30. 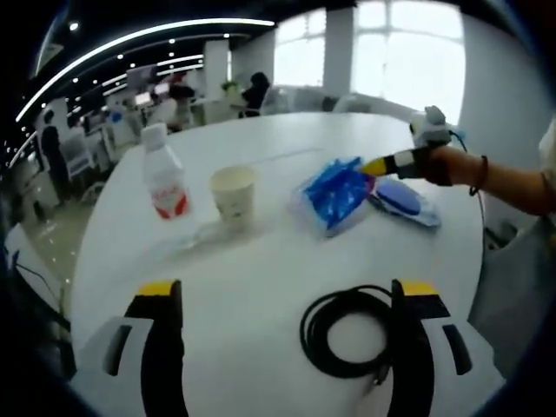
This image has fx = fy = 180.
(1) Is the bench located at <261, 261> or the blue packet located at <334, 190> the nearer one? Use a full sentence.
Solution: Depth-wise, of the bench located at <261, 261> and the blue packet located at <334, 190>, the nearer is the bench.
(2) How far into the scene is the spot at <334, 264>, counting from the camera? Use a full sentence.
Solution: Looking through the camera, the spot at <334, 264> is about 23.1 cm away.
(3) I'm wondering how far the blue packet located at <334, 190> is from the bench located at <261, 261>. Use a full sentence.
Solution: Measured in 3D, the distance from the bench located at <261, 261> to the blue packet located at <334, 190> is 15.5 cm.
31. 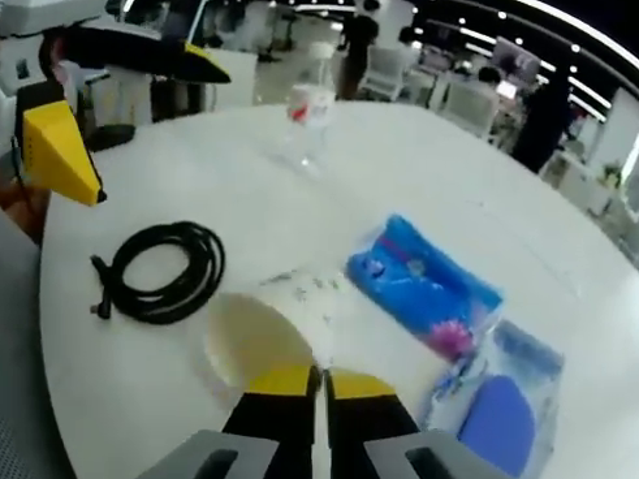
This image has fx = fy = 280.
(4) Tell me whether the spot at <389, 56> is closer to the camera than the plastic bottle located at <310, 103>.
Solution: no
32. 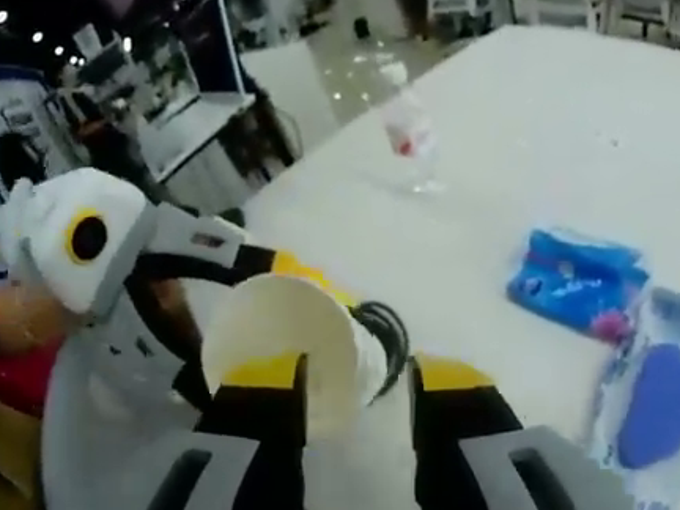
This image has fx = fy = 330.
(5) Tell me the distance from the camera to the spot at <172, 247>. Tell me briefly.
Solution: The spot at <172, 247> sits 17.2 cm from the camera.
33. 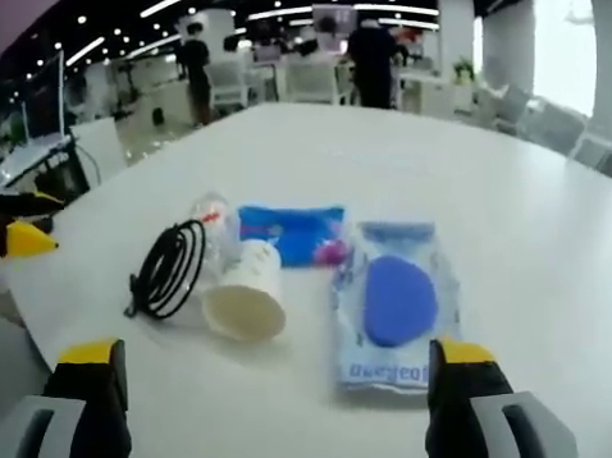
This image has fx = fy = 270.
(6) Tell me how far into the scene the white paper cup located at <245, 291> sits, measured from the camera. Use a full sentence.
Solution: Judging by eye, the white paper cup located at <245, 291> is 19.8 cm from the camera.
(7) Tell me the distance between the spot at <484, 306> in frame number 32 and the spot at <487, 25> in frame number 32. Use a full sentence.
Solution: The spot at <484, 306> in frame number 32 and the spot at <487, 25> in frame number 32 sit about 329.1 cm from each other.
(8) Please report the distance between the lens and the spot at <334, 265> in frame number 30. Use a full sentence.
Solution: The distance between the lens and the spot at <334, 265> in frame number 30 is 23.0 cm.
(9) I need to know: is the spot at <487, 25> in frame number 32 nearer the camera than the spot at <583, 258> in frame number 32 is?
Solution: no
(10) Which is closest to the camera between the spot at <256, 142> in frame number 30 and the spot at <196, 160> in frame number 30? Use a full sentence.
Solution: The nearer to the camera, of the spot at <256, 142> in frame number 30 and the spot at <196, 160> in frame number 30, is the spot at <196, 160> in frame number 30.
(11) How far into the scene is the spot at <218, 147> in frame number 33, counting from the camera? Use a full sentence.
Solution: The distance from the camera to the spot at <218, 147> in frame number 33 is 65.6 cm.
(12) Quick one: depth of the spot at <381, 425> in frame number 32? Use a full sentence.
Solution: The camera's distance to the spot at <381, 425> in frame number 32 comes out to 26.8 cm.
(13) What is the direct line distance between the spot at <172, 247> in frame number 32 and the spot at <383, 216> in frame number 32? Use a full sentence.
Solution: Measured in 3D, the distance from the spot at <172, 247> in frame number 32 to the spot at <383, 216> in frame number 32 is 31.7 cm.
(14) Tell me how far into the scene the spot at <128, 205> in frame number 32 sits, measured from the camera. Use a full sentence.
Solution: The scene depth at the spot at <128, 205> in frame number 32 is 14.9 cm.
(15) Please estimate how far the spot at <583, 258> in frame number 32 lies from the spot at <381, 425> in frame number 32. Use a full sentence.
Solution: The Euclidean distance from the spot at <583, 258> in frame number 32 to the spot at <381, 425> in frame number 32 measures 23.7 cm.
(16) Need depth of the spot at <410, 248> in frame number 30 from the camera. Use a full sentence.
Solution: The spot at <410, 248> in frame number 30 is at a depth of 24.6 cm.
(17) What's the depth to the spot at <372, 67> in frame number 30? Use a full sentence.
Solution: The camera's distance to the spot at <372, 67> in frame number 30 comes out to 192.0 cm.
